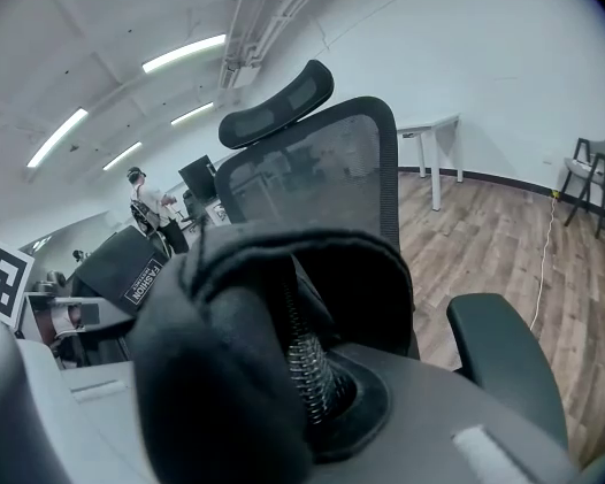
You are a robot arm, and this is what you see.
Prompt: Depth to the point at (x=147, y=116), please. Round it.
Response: Estimated at 287 cm.

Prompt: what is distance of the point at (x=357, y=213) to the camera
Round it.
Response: Its depth is about 40 cm.

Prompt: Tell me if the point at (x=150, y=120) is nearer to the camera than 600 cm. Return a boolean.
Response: True

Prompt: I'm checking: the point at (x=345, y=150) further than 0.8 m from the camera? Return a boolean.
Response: False

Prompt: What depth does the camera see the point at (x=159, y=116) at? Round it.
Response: I'd estimate 310 cm.

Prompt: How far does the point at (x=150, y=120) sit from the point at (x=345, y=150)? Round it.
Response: Estimated: 565 cm.

